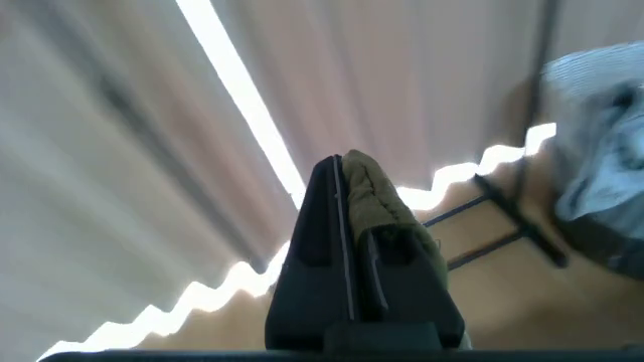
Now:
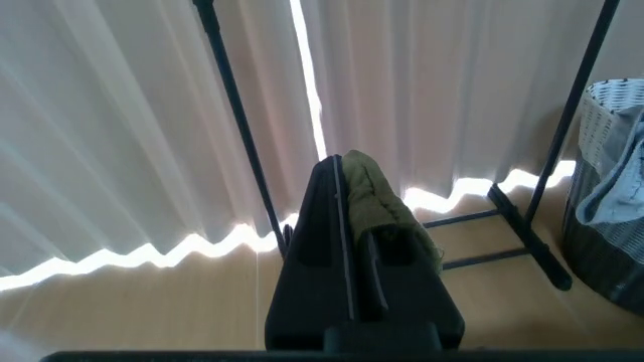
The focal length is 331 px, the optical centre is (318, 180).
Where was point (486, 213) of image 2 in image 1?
[474, 201]
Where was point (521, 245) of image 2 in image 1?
[515, 229]
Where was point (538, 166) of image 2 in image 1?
[515, 139]
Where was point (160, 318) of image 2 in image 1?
out of view
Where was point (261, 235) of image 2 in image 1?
[257, 273]
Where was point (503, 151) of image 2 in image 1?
[476, 134]
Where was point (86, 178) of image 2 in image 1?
[64, 269]
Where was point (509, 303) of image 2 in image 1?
[513, 292]
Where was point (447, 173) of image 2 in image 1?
[423, 168]
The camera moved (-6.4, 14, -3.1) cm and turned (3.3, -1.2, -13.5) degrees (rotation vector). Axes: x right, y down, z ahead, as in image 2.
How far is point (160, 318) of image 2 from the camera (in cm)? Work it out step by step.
Match in image 1: out of view, so can't triangulate
Depth by eye ≈ 102.8 cm
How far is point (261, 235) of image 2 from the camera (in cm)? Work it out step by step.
Match in image 1: (257, 273)
Lens distortion: small
With the camera's turn undone = (257, 273) rotated by (-3.3, 1.2, 13.5) degrees = (241, 277)
Parallax in y = 277 − 235 = 42 px
Pixels from centre = 277 − 180 = 97 px
Depth = (focal length × move down − pixels from centre × move ahead) / parallax = (331 × 14 − 97 × (-3.1)) / 42 = (4634 − (-300.7)) / 42 = 4934.7 / 42 = 117.5 cm
